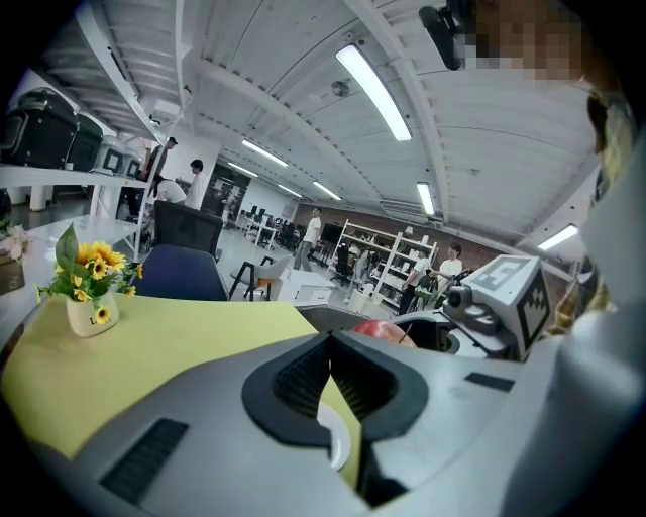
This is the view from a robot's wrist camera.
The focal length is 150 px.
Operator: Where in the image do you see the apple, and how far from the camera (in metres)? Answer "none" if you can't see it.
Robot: (379, 328), 0.13 m
